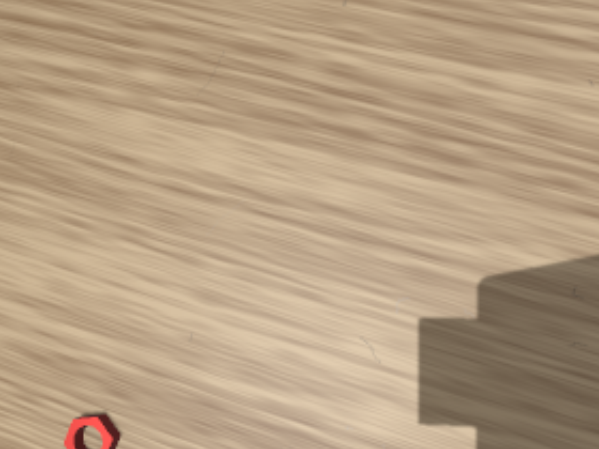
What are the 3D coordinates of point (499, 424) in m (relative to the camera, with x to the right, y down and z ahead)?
(0.074, 0.075, 0.345)

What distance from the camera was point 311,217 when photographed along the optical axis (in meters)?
0.362

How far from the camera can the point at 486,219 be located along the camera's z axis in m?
0.351

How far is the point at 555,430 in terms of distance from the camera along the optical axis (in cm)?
34.2

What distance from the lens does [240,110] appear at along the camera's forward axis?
37.0 cm

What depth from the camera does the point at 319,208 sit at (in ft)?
1.187

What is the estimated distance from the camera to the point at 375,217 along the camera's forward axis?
1.174ft

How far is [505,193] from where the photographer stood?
0.351 m

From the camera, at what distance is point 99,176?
378mm

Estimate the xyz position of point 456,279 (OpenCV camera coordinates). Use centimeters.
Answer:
(5.9, 2.1, 35.1)
